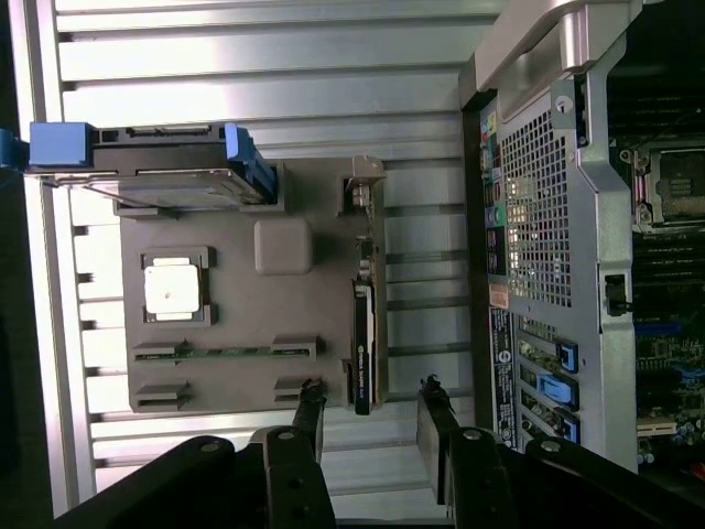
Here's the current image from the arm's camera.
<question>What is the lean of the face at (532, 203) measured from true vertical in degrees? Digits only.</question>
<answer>0</answer>
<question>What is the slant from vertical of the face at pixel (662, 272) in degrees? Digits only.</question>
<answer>89</answer>
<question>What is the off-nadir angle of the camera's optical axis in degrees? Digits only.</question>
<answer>2</answer>
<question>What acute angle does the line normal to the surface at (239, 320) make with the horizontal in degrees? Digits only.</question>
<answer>88</answer>
